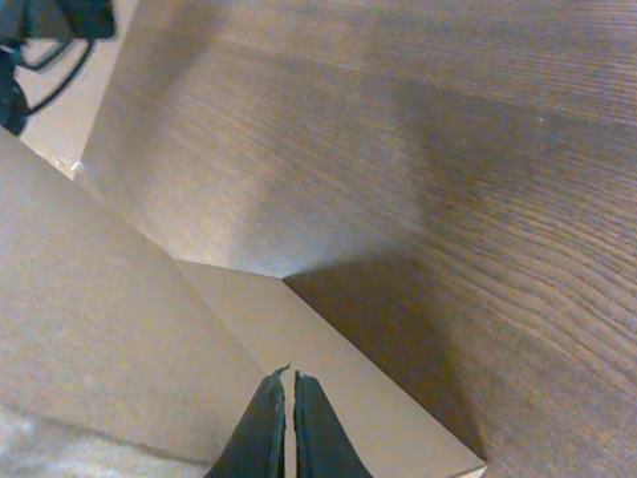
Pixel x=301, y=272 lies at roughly 32.7cm from the camera.
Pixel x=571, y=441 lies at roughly 19.6cm from the camera.
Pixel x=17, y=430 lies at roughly 7.5cm from the camera.
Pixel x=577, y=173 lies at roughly 21.6cm from the camera.
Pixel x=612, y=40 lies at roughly 21.7cm from the camera.
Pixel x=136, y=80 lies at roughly 65.1cm from the camera.
